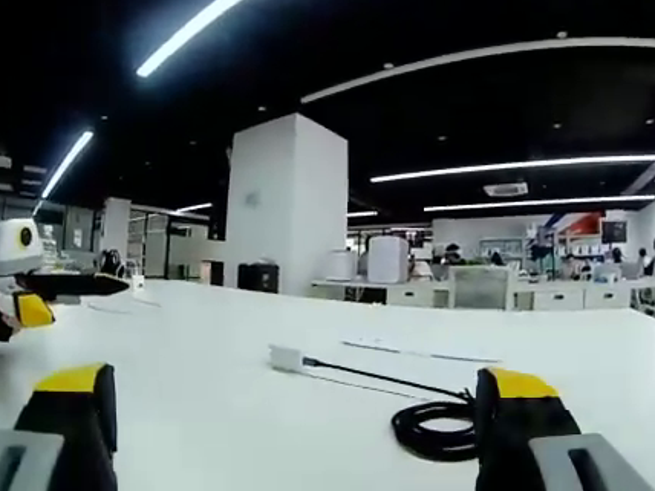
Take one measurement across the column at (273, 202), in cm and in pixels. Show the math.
Real span ≈ 142.5 cm
Opposite edges: (228, 201), (346, 206)
Apparent span = sqrt((346 - 228)^2 + (206 - 201)^2) = 118 px
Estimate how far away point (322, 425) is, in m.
0.250
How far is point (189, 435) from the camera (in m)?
0.215
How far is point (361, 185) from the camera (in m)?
5.305
